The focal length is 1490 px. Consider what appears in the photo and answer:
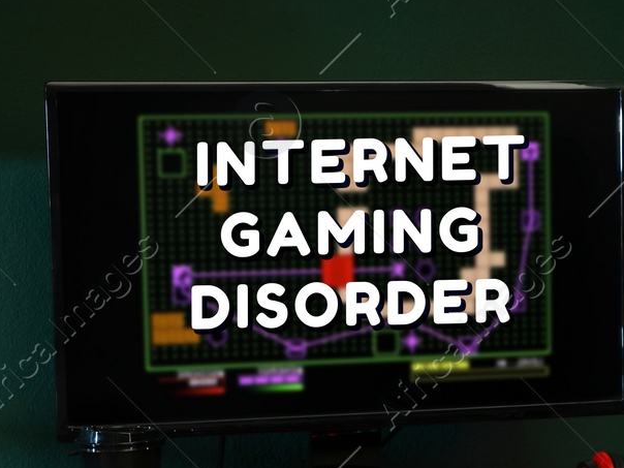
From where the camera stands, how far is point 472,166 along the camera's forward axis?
1.94 metres

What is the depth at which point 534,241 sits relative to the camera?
196cm

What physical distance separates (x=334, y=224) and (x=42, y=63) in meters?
0.45

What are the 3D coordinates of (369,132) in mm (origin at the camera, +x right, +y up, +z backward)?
(74, 129, -1911)

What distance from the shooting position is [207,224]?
1865mm

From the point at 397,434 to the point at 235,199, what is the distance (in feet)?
1.62

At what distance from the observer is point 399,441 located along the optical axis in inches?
85.1

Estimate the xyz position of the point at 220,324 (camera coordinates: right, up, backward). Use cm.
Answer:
(-11, -11, -187)

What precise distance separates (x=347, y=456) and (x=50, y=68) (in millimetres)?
641

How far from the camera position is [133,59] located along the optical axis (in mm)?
2049

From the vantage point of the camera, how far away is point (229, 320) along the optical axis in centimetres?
188

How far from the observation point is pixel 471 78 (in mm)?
2210

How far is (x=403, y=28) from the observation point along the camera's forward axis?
217cm

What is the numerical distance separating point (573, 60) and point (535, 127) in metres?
0.34

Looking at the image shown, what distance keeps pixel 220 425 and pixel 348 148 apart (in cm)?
38

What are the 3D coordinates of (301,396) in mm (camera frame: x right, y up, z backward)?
(-14, -207, -1901)

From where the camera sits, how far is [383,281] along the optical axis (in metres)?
1.91

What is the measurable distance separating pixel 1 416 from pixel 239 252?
40cm
